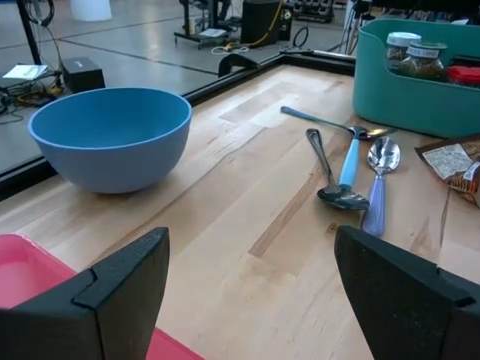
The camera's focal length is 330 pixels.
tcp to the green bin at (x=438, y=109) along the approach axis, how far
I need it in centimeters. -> Around 32.2 centimetres
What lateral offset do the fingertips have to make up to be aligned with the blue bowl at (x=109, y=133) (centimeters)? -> Left: 14.5 centimetres
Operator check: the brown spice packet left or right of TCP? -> Right
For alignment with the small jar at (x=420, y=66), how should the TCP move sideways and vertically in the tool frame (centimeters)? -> Right: 24.6 centimetres, then up: 5.5 centimetres
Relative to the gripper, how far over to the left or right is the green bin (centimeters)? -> Right: 26.1 centimetres
